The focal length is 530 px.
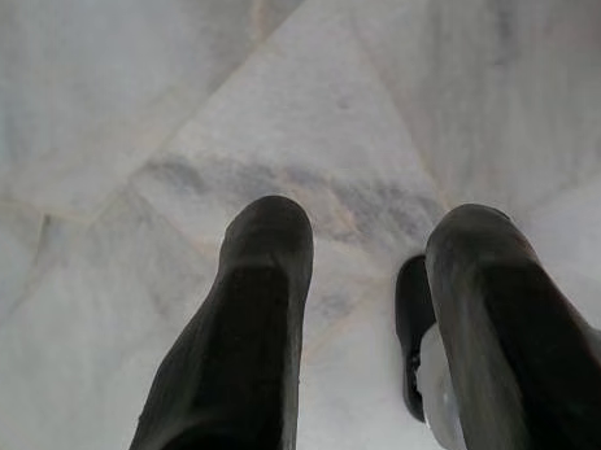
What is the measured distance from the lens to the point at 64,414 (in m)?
0.728

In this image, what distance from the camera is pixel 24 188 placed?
0.732 m

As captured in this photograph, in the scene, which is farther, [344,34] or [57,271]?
[57,271]

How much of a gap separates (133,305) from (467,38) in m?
0.547

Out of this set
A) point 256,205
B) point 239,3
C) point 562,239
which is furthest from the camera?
point 239,3

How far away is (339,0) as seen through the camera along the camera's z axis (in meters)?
0.649

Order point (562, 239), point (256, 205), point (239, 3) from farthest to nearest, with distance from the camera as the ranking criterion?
1. point (239, 3)
2. point (562, 239)
3. point (256, 205)

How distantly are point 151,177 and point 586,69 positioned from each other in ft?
1.836

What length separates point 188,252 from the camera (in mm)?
691

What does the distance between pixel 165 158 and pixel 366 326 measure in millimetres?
336

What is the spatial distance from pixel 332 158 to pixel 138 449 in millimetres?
605

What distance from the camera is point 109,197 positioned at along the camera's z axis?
0.710 meters

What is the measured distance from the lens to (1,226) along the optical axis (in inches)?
29.06

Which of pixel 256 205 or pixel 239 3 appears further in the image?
pixel 239 3

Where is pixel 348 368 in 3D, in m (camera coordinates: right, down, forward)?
(0.060, 0.179, 0.654)

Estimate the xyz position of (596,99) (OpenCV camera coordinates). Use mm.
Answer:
(354, -151, 601)

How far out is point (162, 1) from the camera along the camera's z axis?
0.690 meters

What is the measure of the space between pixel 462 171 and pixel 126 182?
433 millimetres

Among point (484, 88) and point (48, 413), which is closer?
point (484, 88)

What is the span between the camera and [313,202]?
2.160 ft

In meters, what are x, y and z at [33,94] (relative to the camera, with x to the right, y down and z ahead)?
(-0.362, -0.179, 0.727)

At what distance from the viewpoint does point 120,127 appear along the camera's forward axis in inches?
27.74

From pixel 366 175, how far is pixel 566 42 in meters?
0.290
